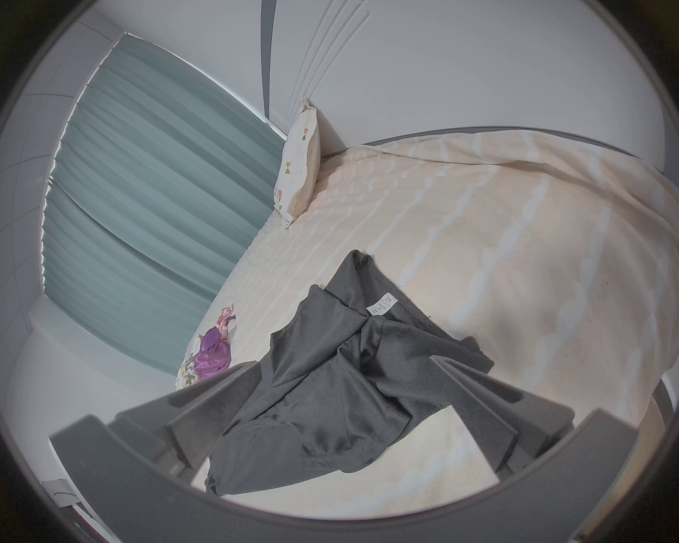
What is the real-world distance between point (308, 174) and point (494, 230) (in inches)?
22.05

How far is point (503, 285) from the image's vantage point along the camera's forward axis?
119 millimetres

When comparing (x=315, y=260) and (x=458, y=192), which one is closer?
(x=458, y=192)

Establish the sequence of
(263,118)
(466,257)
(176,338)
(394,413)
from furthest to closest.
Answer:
(176,338), (263,118), (466,257), (394,413)

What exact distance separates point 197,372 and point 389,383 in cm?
64.2

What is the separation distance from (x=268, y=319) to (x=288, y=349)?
5.95 inches

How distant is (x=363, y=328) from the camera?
0.183 m

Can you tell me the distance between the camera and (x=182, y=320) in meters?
1.521

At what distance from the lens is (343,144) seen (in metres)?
0.575

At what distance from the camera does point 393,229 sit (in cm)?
25.7

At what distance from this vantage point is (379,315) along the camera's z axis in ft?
0.609

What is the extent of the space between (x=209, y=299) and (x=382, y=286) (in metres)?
1.933

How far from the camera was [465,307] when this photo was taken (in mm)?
138

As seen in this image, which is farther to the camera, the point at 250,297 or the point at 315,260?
the point at 250,297

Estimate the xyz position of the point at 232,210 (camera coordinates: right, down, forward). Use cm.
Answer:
(-88.7, -51.8, 137.1)

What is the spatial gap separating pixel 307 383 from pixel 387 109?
1.642 feet

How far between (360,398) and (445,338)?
90mm

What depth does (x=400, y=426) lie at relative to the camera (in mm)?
114

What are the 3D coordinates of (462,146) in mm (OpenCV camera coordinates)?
(189, -191, 211)

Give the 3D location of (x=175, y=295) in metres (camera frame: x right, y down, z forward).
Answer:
(-1.601, 0.238, 1.433)

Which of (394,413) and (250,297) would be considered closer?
(394,413)

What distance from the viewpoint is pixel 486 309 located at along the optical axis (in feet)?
0.400

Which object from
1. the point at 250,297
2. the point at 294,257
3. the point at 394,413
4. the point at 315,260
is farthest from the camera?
the point at 250,297
